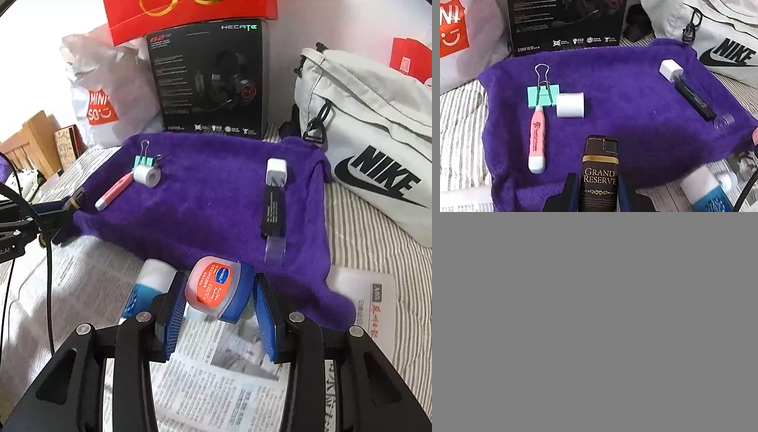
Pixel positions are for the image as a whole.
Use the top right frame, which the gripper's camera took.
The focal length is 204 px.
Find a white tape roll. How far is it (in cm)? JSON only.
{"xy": [570, 105], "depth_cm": 23.0}
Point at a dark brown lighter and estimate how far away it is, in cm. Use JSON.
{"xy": [599, 195], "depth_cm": 11.6}
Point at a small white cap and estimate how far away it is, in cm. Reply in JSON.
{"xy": [726, 181], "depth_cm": 18.6}
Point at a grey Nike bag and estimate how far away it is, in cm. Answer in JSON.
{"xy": [727, 30], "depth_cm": 29.4}
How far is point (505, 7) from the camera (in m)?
0.27
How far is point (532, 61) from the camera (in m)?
0.28
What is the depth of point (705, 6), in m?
0.29
